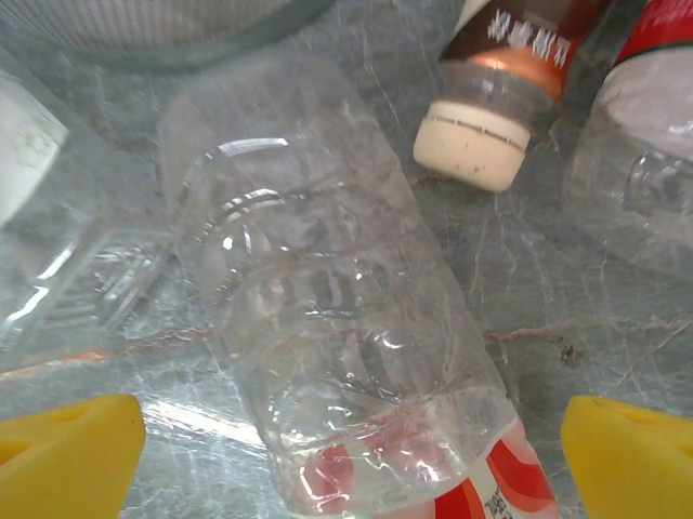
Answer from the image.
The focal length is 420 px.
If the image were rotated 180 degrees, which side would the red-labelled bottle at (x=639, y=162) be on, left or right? Left.
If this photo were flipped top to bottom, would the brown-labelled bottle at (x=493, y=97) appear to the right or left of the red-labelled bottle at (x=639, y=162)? Left.
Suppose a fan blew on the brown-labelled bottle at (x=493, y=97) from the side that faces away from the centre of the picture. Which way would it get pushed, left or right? Left.
